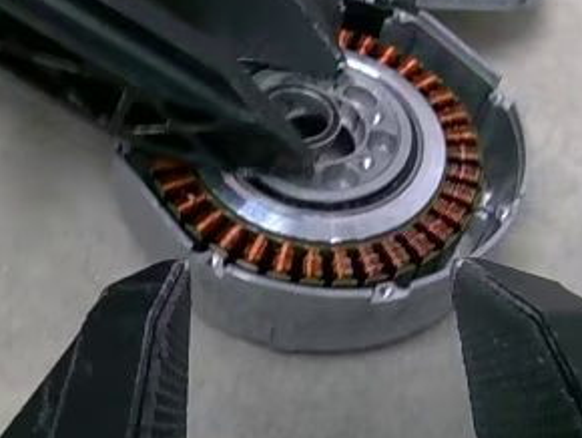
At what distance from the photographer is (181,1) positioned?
0.185m

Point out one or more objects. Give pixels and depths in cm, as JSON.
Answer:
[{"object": "motor housing", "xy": [398, 244], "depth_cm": 16.8}]

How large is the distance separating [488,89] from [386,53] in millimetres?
27

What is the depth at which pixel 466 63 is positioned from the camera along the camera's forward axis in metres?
0.197

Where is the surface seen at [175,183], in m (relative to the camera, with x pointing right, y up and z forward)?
(-0.024, 0.007, 0.164)

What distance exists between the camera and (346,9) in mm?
205

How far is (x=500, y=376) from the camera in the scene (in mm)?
87

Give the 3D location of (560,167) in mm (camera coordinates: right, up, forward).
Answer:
(72, 14, 217)

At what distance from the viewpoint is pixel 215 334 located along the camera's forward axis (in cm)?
17.1

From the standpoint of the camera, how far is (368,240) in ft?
0.547

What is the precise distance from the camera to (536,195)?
210 millimetres

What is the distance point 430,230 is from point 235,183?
0.043m

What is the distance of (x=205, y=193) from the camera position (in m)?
0.163

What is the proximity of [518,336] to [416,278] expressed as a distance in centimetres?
8.6

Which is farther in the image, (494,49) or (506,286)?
(494,49)

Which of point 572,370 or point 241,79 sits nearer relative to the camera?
point 572,370

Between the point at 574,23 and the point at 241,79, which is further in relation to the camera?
the point at 574,23

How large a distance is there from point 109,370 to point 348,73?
0.444 feet
